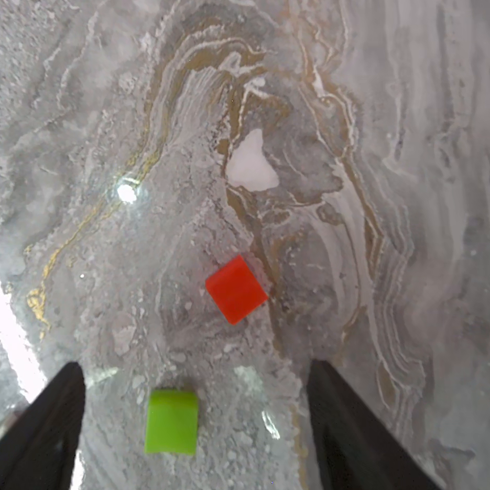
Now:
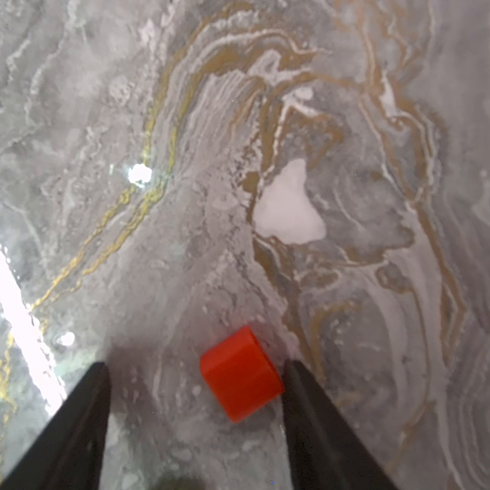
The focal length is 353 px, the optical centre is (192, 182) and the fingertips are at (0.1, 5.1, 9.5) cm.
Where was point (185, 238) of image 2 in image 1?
[176, 190]
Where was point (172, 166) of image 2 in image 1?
[165, 137]
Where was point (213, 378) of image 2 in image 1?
[215, 291]
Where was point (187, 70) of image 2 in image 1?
[175, 67]
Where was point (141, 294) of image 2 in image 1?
[145, 233]
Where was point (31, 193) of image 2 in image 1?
[61, 159]
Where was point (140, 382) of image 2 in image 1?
[145, 301]
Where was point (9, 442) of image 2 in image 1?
[43, 354]
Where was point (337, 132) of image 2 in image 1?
[283, 109]
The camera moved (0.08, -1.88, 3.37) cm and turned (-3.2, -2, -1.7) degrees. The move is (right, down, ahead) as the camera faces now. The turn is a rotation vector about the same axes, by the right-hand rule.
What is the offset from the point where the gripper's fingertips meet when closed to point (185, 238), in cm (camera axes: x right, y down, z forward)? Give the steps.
Match in image 1: (176, 190)
Lens distortion: small
Without the rotation = (176, 190) rotated by (3.2, 2, 1.7) degrees = (188, 170)
Shift in y = 170 − 238 = -68 px
Pixels from centre = 170 − 182 = -12 px
Depth = (focal length × move down − pixels from centre × move ahead) ÷ shift = (353 × (-1.88) − (-12) × 3.37) ÷ (-68) = (-663.64 − (-40.44)) ÷ (-68) = -623.2 ÷ (-68) = 9.2 cm
Right of the camera = (x − centre x) × depth ÷ focal length = (185 − 192) × 9.2 ÷ 353 = -0.2 cm
Down from the camera = (y − centre y) × depth ÷ focal length = (238 − 182) × 9.2 ÷ 353 = 1.5 cm
From the fingertips = (right, down, depth) − fingertips = (-0.2, 1.5, 9.2) − (0.1, 5.1, 9.5) = (-0.3, -3.6, -0.3) cm
Between the fingers? no
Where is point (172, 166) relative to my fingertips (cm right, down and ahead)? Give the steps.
Match in image 1: (165, 137)
Lens distortion: small
Without the rotation = (165, 137) rotated by (3.2, 2, 1.7) degrees = (179, 116)
Shift in y = 116 − 166 = -50 px
Pixels from centre = 116 − 182 = -66 px
Depth = (focal length × move down − pixels from centre × move ahead) ÷ shift = (353 × (-1.88) − (-66) × 3.37) ÷ (-50) = (-663.64 − (-222.42)) ÷ (-50) = -441.22 ÷ (-50) = 8.8 cm
Right of the camera = (x − centre x) × depth ÷ focal length = (172 − 192) × 8.8 ÷ 353 = -0.5 cm
Down from the camera = (y − centre y) × depth ÷ focal length = (166 − 182) × 8.8 ÷ 353 = -0.4 cm
From the fingertips = (right, down, depth) − fingertips = (-0.5, -0.4, 8.8) − (0.1, 5.1, 9.5) = (-0.6, -5.5, -0.7) cm
Between the fingers? no
